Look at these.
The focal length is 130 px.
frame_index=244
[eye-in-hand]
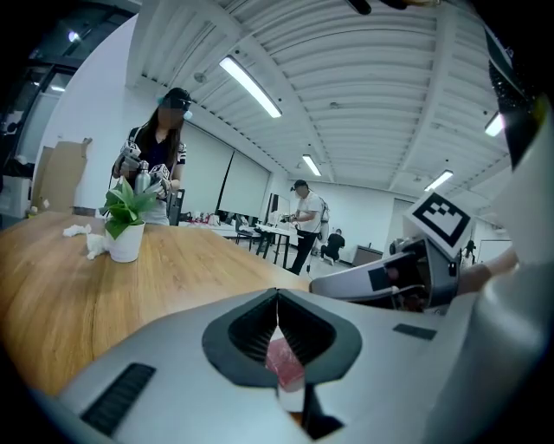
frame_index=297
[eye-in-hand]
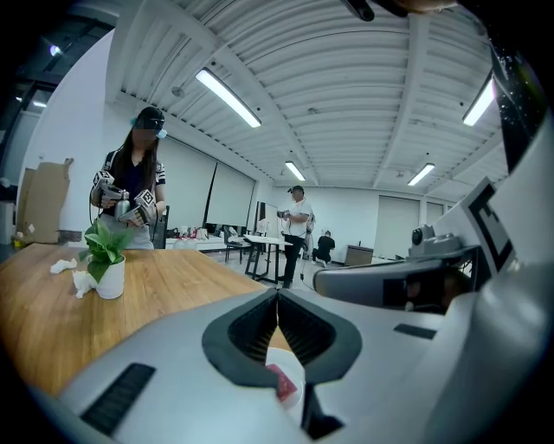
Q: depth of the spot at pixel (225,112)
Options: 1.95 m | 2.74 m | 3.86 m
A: 1.95 m
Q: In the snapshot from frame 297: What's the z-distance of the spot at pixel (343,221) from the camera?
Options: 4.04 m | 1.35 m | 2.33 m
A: 4.04 m
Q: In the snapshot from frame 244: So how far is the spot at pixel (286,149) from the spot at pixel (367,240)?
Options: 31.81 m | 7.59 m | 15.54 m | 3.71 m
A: 3.71 m
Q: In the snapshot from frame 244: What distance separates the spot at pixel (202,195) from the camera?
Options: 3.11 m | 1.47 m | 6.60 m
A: 3.11 m
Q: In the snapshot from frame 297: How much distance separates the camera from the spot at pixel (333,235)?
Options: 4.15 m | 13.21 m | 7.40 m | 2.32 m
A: 4.15 m
